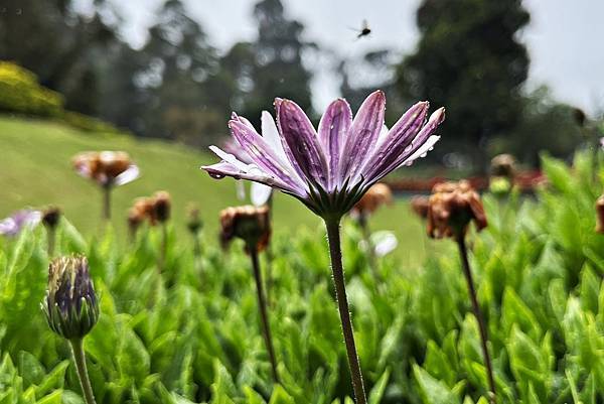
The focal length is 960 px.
How do the flower stem at (263, 309) and the spot at pixel (405, 153) compare, which is closer to the camera?
A) the flower stem at (263, 309) B) the spot at pixel (405, 153)
-> B
Let me know the depth of the purple striped petal at (361, 136).
A) 9.2 inches B) 5.3 inches
-> A
which is deeper the flower stalk at (456, 226) or the purple and white daisy flower
A) the flower stalk B) the purple and white daisy flower
-> A
distance from camera to the flower bud at (70, 298)?
A) 44.8 inches B) 21.5 inches C) 5.0 inches D) 10.4 inches
-> D
